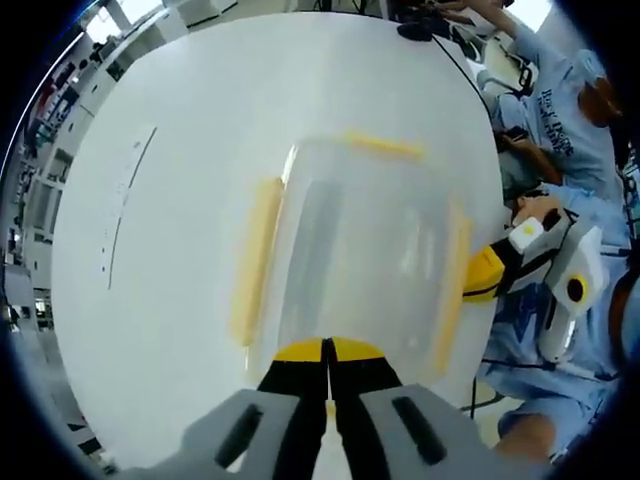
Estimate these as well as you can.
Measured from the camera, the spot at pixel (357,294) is 0.199 metres away.
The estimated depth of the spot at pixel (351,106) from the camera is 0.233 metres.
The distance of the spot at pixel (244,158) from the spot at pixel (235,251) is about 0.110 metres.
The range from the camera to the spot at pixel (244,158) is 0.225 metres.
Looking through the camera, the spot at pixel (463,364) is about 0.181 metres away.
